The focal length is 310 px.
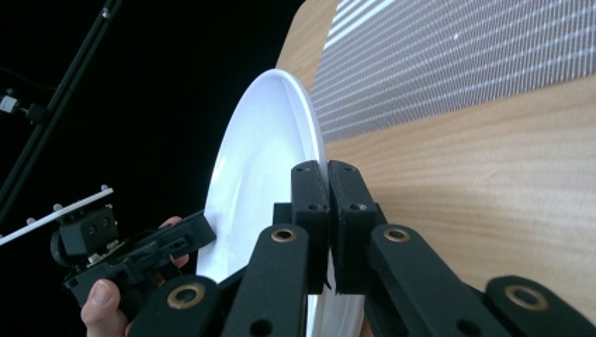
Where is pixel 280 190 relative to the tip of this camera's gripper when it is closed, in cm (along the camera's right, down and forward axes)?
(-2.0, 0.8, 8.6)

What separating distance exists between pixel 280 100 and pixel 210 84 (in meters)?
1.07

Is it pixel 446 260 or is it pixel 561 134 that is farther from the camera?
pixel 446 260

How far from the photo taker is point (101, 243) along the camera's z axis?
273 mm

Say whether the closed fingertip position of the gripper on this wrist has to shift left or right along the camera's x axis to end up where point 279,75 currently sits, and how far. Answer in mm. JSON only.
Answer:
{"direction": "left", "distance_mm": 20}

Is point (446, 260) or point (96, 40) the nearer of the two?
point (446, 260)

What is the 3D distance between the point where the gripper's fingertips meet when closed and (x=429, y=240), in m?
0.10

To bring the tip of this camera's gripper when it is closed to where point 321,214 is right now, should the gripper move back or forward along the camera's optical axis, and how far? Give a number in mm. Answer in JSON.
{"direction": "back", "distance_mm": 35}

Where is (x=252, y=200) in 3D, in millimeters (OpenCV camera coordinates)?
(-34, 24, 230)

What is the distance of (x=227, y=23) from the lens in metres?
1.21

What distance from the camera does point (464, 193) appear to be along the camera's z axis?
168 millimetres

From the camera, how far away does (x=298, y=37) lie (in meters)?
0.54

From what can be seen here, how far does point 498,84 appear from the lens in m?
0.17

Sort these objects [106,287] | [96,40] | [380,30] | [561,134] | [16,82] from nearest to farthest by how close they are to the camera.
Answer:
[561,134] → [106,287] → [380,30] → [16,82] → [96,40]

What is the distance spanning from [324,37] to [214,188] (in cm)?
29.1

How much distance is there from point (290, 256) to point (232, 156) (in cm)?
19.4

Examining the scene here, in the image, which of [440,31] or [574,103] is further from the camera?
[440,31]

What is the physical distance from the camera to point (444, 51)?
221 millimetres

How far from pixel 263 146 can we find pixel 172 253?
119 mm

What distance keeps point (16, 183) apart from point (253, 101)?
996 mm

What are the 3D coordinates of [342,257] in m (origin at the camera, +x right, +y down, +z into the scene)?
(0.011, 0.023, 0.078)

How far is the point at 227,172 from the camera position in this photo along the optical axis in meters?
0.25

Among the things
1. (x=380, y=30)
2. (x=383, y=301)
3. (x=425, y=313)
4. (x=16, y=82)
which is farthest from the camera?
(x=16, y=82)

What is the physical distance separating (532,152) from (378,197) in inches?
3.86

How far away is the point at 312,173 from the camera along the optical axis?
9.7 centimetres

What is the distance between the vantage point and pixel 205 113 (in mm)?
1162

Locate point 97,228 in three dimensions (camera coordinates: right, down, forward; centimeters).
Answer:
(-17.9, 5.4, 27.2)
